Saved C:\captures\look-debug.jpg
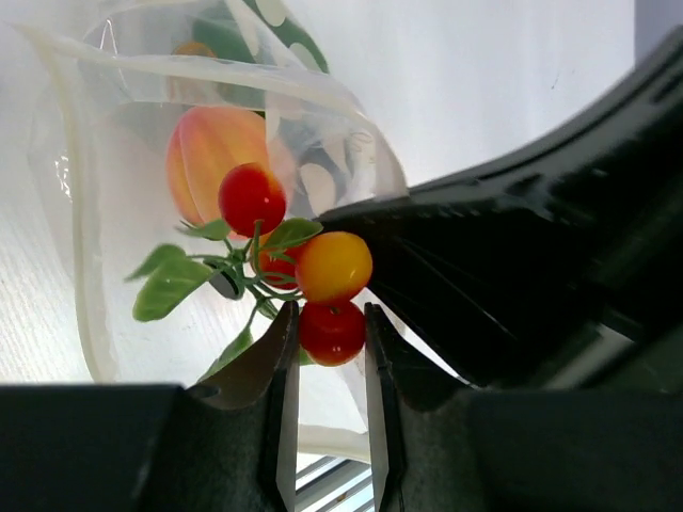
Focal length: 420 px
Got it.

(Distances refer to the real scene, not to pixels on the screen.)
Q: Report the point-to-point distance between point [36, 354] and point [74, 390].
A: around 30.3 cm
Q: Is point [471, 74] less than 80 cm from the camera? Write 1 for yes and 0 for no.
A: 1
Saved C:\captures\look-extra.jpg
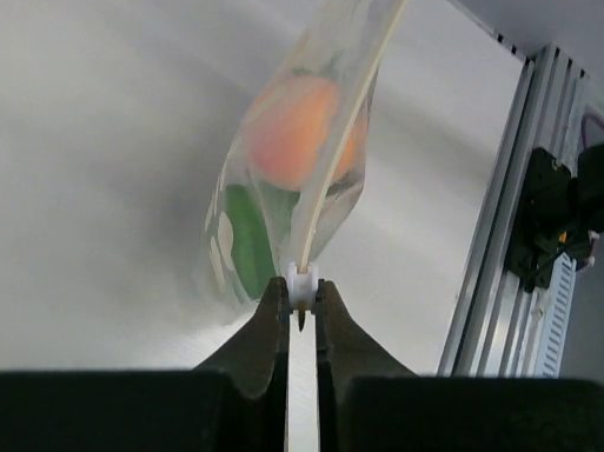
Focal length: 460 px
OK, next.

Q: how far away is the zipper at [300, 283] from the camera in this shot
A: around 13.6 cm
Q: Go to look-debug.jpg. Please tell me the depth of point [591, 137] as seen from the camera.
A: around 10.5 cm
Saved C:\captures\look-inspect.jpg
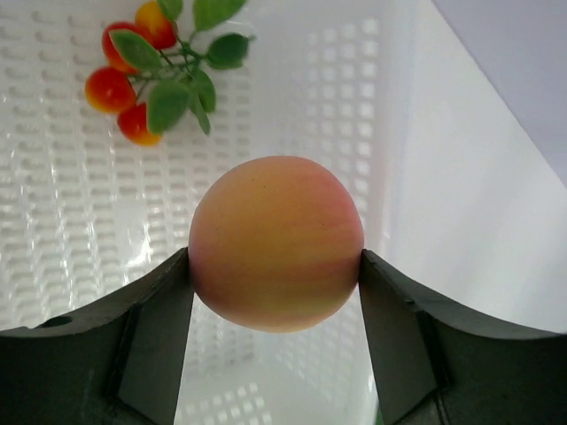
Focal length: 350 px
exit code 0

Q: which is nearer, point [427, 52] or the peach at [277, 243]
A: the peach at [277, 243]
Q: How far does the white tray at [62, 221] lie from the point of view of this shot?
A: around 20.9 cm
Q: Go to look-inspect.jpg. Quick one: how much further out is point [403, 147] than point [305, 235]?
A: around 20.0 cm
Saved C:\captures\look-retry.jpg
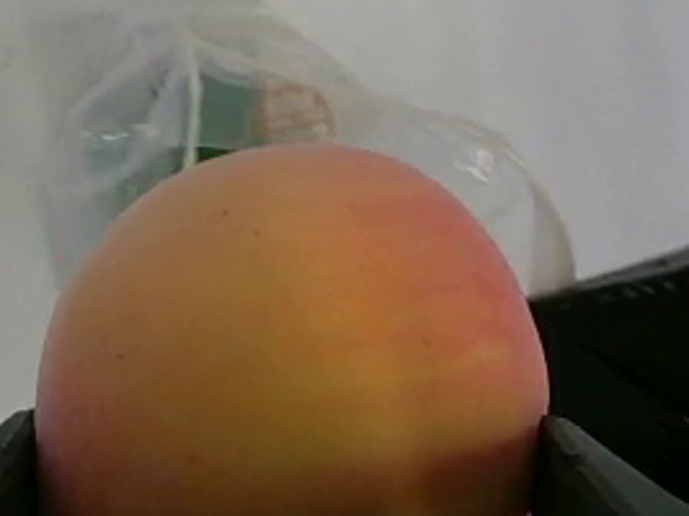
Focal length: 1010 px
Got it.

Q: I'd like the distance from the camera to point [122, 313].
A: around 12.2 cm
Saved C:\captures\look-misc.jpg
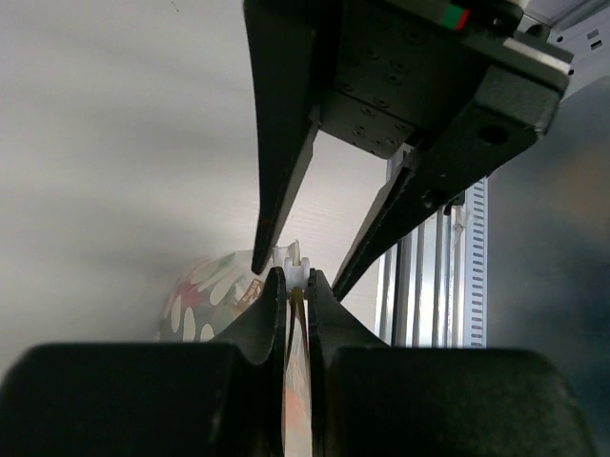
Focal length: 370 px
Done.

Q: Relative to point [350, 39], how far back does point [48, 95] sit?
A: around 24.9 cm
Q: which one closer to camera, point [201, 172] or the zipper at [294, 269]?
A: the zipper at [294, 269]
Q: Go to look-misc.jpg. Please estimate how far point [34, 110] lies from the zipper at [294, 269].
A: around 36.1 cm
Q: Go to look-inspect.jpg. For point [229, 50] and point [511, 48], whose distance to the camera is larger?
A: point [511, 48]
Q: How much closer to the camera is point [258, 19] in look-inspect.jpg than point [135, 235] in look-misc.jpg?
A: 14.5 cm
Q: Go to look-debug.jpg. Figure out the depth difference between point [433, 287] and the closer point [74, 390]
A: around 9.9 cm
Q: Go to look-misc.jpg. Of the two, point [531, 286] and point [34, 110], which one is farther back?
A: point [531, 286]
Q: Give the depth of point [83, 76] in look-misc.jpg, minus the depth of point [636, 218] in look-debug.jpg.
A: 28.6 cm
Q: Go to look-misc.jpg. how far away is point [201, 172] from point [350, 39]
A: around 31.7 cm
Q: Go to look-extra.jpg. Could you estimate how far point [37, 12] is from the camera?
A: around 41.5 cm
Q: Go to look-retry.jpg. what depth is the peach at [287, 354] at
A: around 11.7 cm
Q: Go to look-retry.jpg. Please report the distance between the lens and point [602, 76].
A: around 59.8 cm
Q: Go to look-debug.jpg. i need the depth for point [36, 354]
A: around 27.1 cm
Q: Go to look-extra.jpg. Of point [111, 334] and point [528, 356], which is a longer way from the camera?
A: point [528, 356]
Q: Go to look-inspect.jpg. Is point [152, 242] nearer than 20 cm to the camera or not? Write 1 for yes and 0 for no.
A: 0
